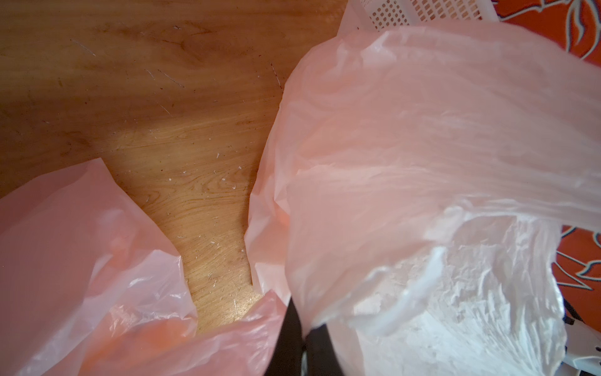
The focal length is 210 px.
distance camera to point (96, 35)	24.2 cm
point (190, 84) camera depth	27.8 cm
point (162, 118) camera range	26.5 cm
point (162, 62) z distance from camera	26.6 cm
